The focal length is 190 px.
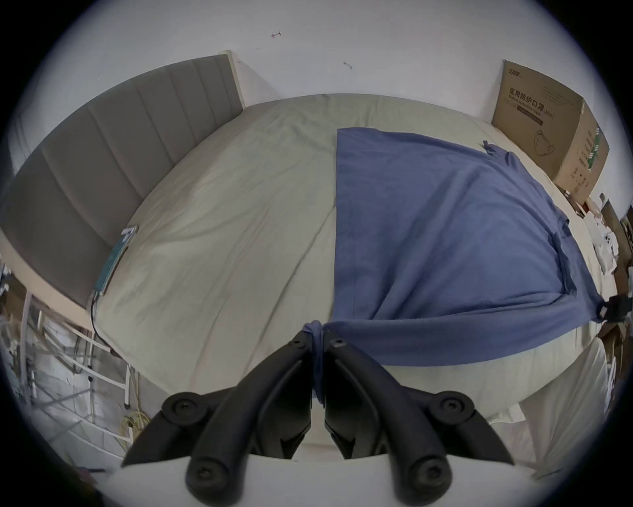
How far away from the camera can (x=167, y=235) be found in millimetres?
246

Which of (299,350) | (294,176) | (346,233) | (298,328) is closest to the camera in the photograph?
(299,350)

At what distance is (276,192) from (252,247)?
0.336 ft

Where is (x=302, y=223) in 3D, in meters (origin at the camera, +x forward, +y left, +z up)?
(0.225, 0.017, 0.037)

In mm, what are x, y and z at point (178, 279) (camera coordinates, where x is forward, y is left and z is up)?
(196, 175, -32)

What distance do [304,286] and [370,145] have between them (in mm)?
319

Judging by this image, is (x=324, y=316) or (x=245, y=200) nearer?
(x=324, y=316)

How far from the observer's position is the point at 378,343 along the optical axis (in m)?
0.13

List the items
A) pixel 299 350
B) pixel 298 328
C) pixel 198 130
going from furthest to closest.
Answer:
pixel 198 130
pixel 298 328
pixel 299 350

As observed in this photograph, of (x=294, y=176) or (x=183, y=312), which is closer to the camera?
(x=183, y=312)

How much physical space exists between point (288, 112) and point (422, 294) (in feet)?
2.30

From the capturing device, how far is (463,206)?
21.8 centimetres

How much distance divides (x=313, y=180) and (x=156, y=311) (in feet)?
0.95

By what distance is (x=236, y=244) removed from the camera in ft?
0.71

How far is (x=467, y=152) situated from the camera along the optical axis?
304 mm

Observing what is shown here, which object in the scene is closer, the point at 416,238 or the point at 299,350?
the point at 299,350

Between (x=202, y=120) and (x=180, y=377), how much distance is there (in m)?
0.81

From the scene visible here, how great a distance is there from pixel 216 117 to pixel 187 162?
35.6cm

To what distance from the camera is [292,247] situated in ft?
0.67

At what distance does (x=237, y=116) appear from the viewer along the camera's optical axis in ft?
2.22

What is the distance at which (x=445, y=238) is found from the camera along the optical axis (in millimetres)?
190

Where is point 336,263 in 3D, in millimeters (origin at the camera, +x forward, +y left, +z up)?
(187, -20, -9)

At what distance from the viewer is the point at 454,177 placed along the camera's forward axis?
254 millimetres
